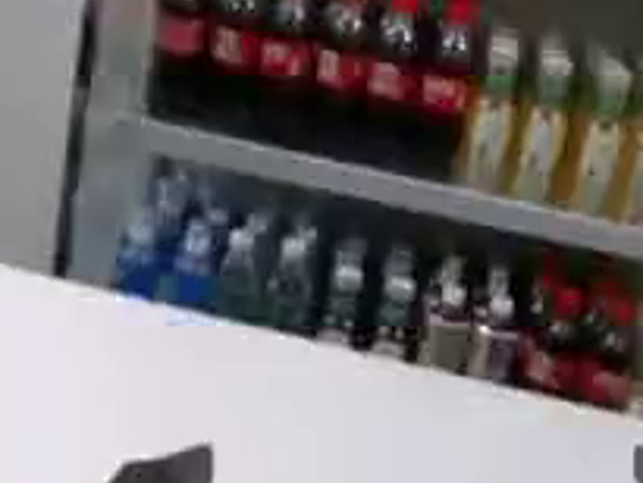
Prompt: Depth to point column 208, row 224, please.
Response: 1.50 metres or so.

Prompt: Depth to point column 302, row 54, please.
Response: 1.35 metres or so.

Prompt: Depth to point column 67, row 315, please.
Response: 0.62 metres or so.

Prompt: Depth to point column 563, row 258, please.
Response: 1.53 metres or so.

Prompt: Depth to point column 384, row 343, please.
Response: 1.42 metres or so.

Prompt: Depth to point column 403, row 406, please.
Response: 0.59 metres or so.

